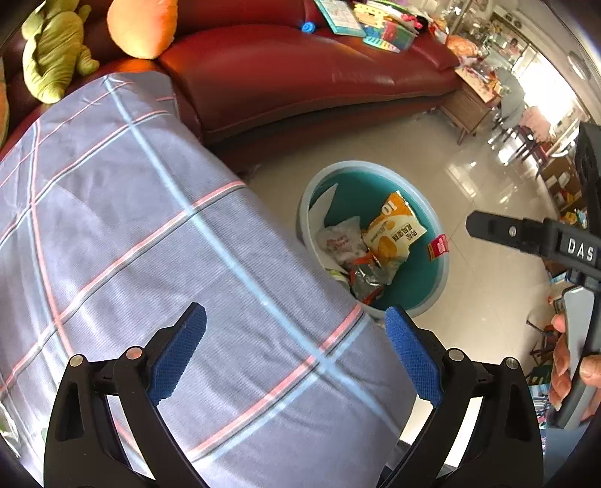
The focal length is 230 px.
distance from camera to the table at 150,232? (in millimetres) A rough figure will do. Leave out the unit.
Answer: 159
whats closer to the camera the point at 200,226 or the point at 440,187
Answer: point at 200,226
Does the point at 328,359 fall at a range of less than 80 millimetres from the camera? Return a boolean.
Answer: False
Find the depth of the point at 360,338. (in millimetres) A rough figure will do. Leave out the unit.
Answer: 161
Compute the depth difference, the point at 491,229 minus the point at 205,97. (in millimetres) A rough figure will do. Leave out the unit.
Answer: -264
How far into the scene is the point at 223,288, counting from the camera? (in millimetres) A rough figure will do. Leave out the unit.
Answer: 156
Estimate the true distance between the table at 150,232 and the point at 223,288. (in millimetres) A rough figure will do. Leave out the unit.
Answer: 76
